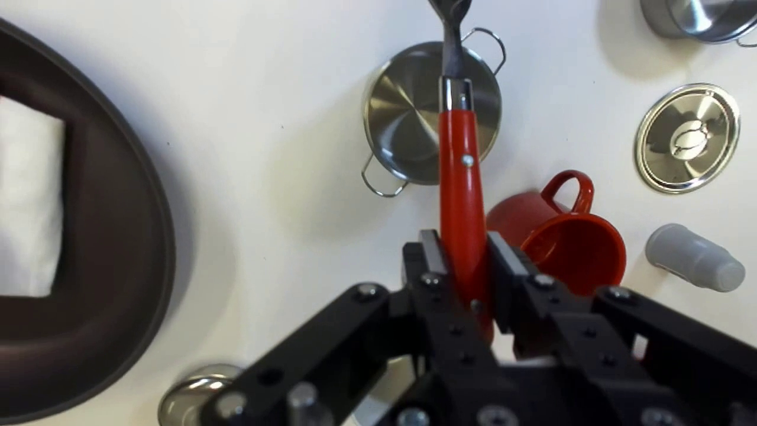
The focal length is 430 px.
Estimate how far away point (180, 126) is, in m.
0.342
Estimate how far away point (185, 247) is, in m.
0.373
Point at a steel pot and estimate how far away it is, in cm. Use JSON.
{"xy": [400, 113], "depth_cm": 28.5}
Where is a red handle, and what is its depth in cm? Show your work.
Position in the image: (463, 219)
Endpoints: (441, 226), (484, 223)
Size in pixels = √((484 - 441)² + (226 - 223)²) = 43 px
Physical size ≈ 1.6 cm
Depth = focal length · physical size / size in pixels = 430 · 1.6 / 43 = 16.0 cm
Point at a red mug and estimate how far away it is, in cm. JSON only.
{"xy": [569, 240], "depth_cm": 38.2}
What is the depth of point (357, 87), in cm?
34.6
